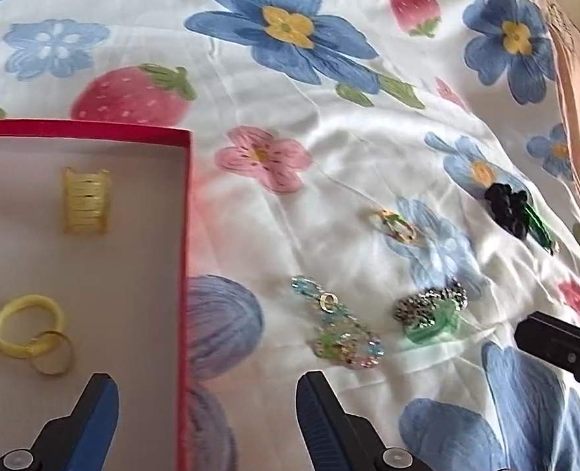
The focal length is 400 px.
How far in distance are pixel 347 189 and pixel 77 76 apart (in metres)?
0.279

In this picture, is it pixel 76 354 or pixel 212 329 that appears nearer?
pixel 76 354

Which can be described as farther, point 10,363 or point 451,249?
point 451,249

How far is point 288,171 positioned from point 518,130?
62.5cm

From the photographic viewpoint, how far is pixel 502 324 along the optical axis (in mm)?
296

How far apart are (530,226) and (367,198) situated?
0.259m

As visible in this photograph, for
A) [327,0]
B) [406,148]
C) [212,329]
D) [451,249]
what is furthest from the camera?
[327,0]

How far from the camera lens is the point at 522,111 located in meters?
0.702

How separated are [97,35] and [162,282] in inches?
12.37

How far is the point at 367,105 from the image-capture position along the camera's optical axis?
461 millimetres

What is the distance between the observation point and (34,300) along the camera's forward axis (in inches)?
7.04

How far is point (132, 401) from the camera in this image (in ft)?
0.544

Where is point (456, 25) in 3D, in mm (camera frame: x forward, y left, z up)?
(669, -343, 409)

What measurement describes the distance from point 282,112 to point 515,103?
1.967 feet

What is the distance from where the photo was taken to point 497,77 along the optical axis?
0.703 meters

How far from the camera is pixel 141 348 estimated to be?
18.6cm

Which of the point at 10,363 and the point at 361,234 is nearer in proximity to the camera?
the point at 10,363

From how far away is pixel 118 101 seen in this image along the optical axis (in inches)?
12.78

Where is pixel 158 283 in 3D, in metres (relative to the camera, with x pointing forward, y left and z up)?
(0.215, 0.073, -0.027)

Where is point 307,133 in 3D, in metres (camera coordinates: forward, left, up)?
(0.368, -0.018, 0.094)

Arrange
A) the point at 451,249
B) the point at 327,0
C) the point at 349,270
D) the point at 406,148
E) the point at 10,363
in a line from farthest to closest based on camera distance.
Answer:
1. the point at 327,0
2. the point at 406,148
3. the point at 451,249
4. the point at 349,270
5. the point at 10,363

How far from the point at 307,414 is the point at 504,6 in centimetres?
90.7

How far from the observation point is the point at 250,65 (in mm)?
426
